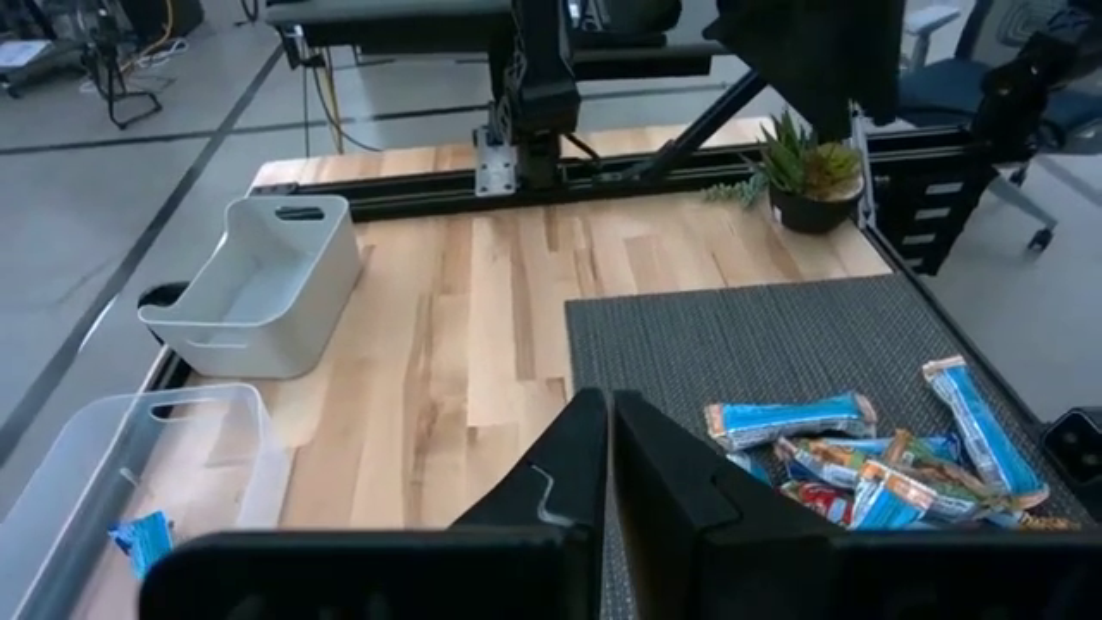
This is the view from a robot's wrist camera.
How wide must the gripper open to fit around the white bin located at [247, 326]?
It's about 22 cm across.
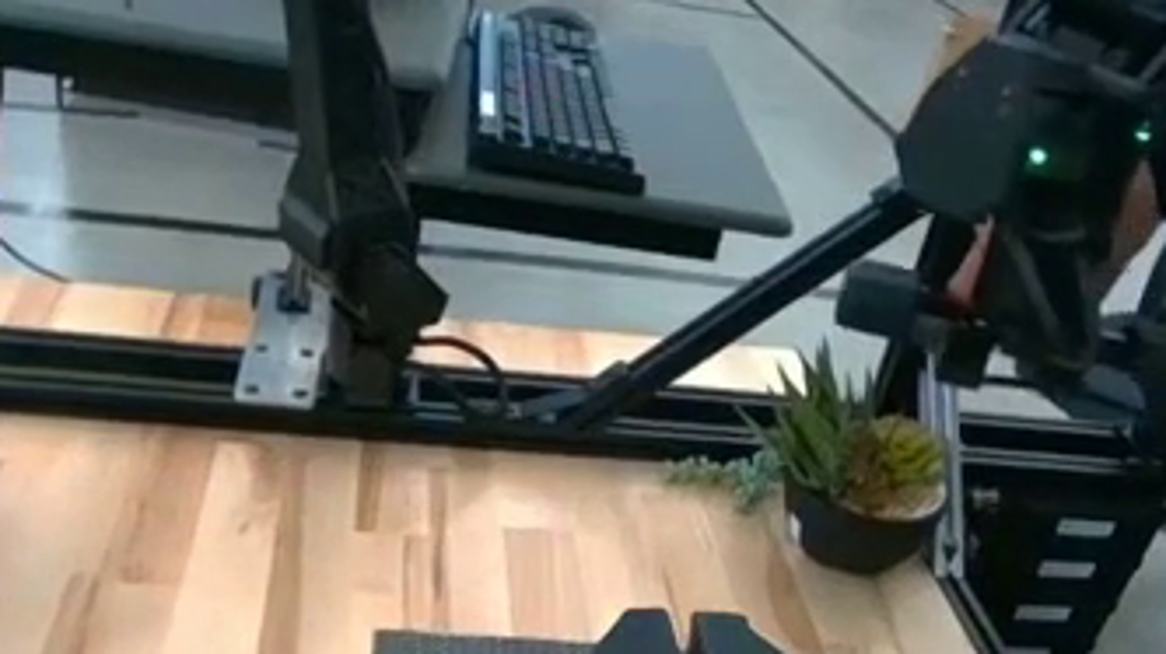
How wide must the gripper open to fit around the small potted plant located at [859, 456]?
It's about 12 cm across.
